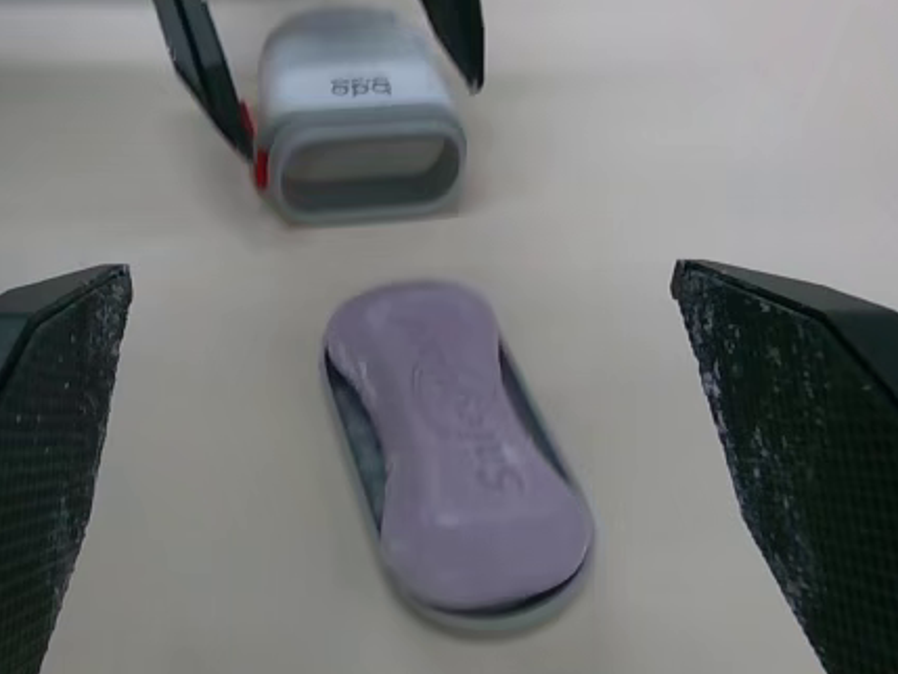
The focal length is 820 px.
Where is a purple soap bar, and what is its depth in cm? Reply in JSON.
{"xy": [484, 530], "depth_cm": 18.3}
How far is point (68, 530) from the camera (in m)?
0.080
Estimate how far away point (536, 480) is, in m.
0.192
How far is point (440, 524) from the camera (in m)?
0.185
